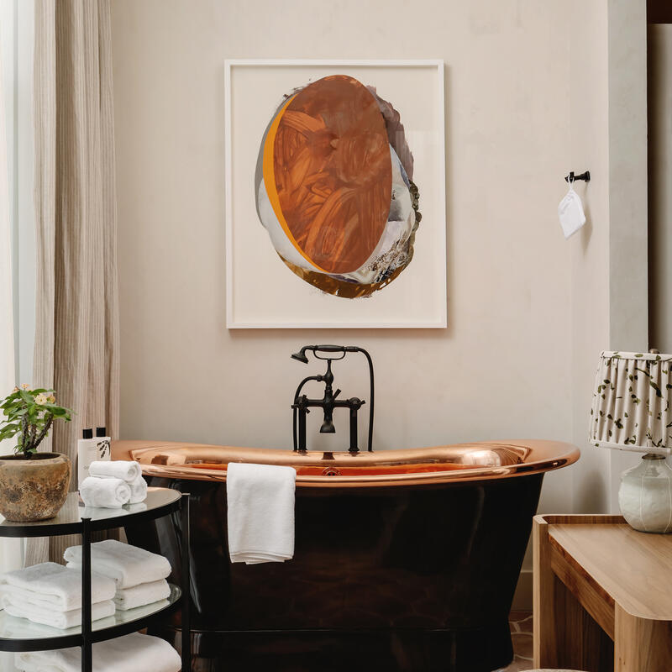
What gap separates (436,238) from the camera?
266 centimetres

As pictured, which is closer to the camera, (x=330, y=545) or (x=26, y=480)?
(x=26, y=480)

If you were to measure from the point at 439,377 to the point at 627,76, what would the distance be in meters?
1.33

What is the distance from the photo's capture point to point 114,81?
8.77 feet

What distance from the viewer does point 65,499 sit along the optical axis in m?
1.49

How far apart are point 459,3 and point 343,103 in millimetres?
660

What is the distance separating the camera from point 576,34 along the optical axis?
2592mm

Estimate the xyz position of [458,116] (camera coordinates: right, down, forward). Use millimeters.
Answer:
(523, -940, 2684)

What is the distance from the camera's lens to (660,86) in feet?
7.55

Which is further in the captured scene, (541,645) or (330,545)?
(330,545)

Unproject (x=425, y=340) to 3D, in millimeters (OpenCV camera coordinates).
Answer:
(381, 20, 2670)

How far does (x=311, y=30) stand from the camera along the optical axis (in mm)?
2674

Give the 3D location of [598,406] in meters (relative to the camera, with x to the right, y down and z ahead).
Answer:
(0.63, 0.17, 1.52)

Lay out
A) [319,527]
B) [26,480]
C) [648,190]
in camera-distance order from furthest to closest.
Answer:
[648,190], [319,527], [26,480]

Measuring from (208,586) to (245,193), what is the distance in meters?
1.55

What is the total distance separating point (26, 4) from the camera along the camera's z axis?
196 cm

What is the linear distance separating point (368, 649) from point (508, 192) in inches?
73.4

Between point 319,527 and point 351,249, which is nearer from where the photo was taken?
point 319,527

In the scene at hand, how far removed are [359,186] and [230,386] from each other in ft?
3.32

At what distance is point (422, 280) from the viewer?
2662mm

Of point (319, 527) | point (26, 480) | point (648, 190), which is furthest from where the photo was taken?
point (648, 190)

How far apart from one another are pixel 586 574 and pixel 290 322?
1.65 m

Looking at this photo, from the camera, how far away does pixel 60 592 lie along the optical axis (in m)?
1.40
